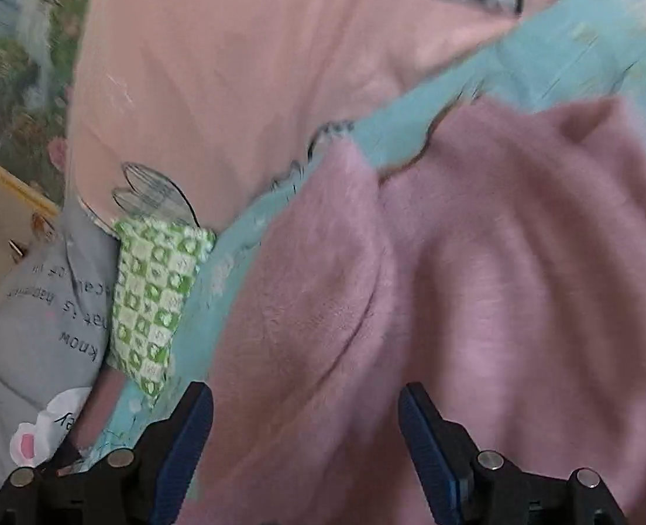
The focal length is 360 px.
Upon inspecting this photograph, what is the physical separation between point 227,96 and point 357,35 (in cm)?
16.0

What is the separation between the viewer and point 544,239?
0.15 meters

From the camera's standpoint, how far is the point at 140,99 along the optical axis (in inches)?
15.15

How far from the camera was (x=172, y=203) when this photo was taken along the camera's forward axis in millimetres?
574

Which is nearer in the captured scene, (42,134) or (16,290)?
(16,290)

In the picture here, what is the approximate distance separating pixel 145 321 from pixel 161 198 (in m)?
0.24

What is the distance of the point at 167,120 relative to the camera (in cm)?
40.8

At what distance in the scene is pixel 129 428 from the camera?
0.62 metres

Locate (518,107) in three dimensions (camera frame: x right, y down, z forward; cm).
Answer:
(12.8, -10.4, 19.6)

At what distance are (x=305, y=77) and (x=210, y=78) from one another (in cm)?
10.6

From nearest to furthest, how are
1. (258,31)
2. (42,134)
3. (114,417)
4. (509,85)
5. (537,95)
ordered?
(537,95) → (509,85) → (258,31) → (114,417) → (42,134)

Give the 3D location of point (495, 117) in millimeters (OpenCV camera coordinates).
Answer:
(100, -85, 180)

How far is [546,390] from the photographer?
111 millimetres

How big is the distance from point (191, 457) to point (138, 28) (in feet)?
1.39

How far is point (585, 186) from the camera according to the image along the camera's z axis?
13.7 cm

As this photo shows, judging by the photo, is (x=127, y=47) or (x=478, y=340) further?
(x=127, y=47)

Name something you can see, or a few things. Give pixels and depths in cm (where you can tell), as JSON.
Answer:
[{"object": "sweater", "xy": [512, 306], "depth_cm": 14.4}, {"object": "green checked pillow", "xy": [155, 282], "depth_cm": 62.7}, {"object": "grey quilt", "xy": [32, 329], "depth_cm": 56.8}, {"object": "framed painting", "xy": [16, 26]}]

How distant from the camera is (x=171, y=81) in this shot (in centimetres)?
35.5
